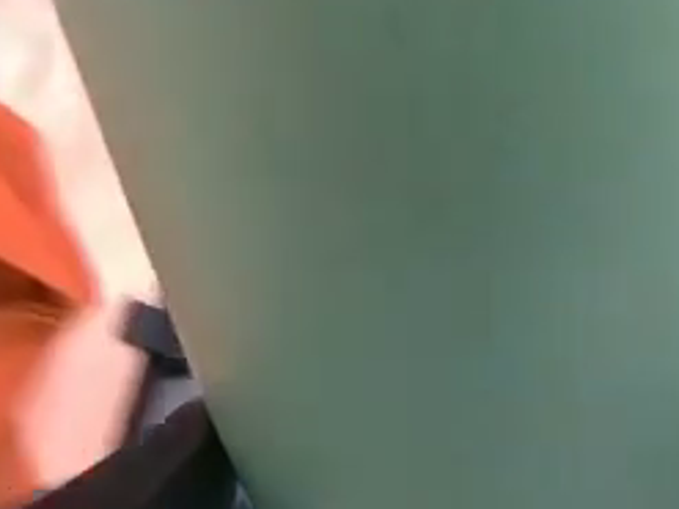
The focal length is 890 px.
between point (x=553, y=438) and point (x=617, y=23) which is further from camera
A. point (x=617, y=23)
B. point (x=553, y=438)
Answer: B. point (x=553, y=438)
In this picture, how far from the camera is point (x=138, y=482)?
A. 31 mm
B. 19 mm
C. 82 mm
D. 50 mm
Answer: C. 82 mm
What's the range from the camera to point (x=597, y=323)?
A. 40 mm
B. 63 mm
Answer: B. 63 mm
Depth to point (x=344, y=397), please.
A. 72 mm
B. 112 mm
Answer: A. 72 mm
What distance separates point (x=639, y=348) from point (x=617, y=23)?
A. 43 mm
B. 26 mm
Answer: B. 26 mm
